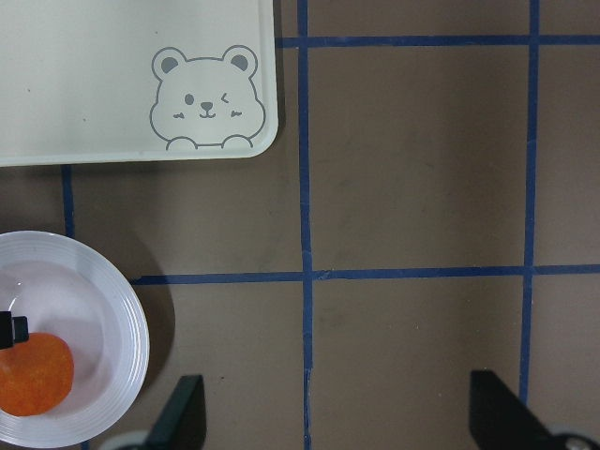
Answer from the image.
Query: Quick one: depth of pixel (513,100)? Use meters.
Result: 0.451 m.
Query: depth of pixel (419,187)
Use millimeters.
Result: 459 mm.
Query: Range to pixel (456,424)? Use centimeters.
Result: 48.8 cm.
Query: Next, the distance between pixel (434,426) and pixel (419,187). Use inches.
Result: 10.5 in.
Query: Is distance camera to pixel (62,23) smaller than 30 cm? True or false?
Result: False.
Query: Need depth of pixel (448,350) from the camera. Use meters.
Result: 0.479 m.
